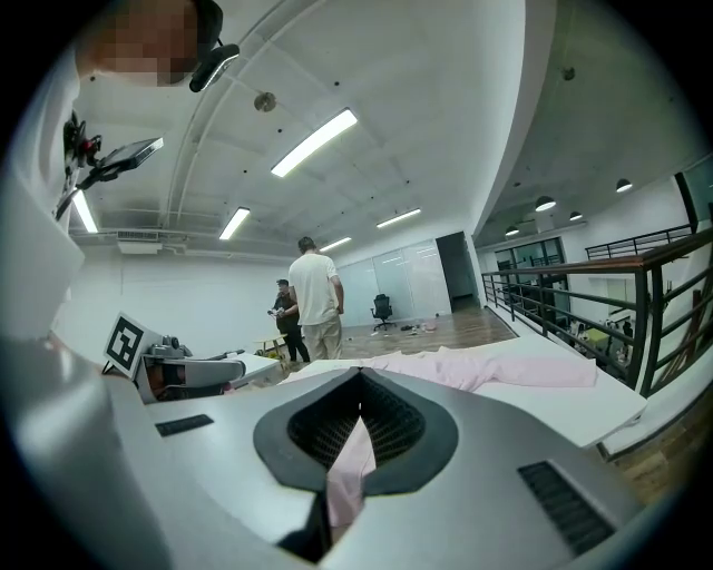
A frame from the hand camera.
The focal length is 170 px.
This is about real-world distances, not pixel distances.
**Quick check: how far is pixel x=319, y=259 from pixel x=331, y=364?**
1.2 metres

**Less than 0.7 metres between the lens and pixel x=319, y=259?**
No

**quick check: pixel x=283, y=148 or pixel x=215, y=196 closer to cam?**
Pixel x=283, y=148

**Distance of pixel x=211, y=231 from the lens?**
3.4 metres

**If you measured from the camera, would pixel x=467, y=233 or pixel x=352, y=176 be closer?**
Pixel x=352, y=176

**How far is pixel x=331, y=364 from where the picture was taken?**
0.8 metres

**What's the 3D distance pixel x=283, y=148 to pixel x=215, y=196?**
1.8 metres

